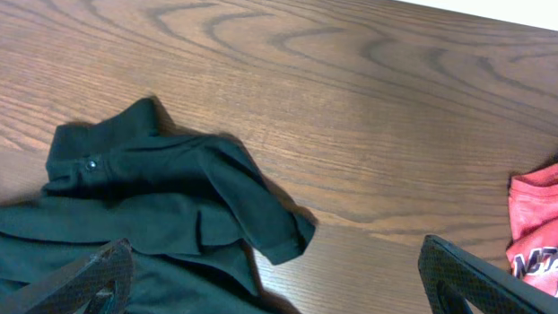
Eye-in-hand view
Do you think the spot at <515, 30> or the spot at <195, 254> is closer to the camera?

Of the spot at <515, 30> and the spot at <195, 254>, the shallower in depth is the spot at <195, 254>.

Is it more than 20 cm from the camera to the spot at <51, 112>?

Yes.

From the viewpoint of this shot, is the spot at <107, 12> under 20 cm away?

No.

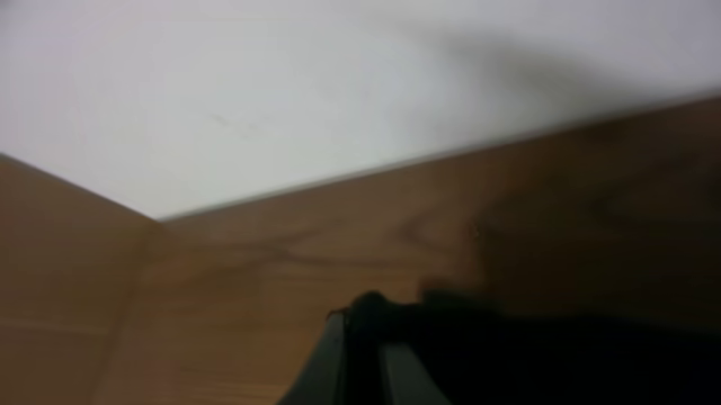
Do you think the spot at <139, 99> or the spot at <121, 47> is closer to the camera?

Of the spot at <139, 99> and the spot at <121, 47>, the shallower in depth is the spot at <121, 47>.

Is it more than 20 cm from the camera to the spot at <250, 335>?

Yes.

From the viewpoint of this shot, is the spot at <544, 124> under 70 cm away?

Yes.

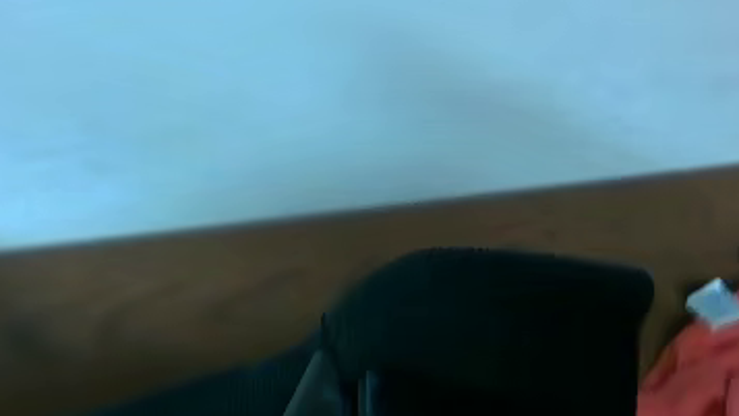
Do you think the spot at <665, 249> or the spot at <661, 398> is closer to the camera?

Of the spot at <665, 249> and the spot at <661, 398>, the shallower in depth is the spot at <661, 398>.

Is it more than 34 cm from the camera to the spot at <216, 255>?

Yes.

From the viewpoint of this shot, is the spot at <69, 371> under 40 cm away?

No.

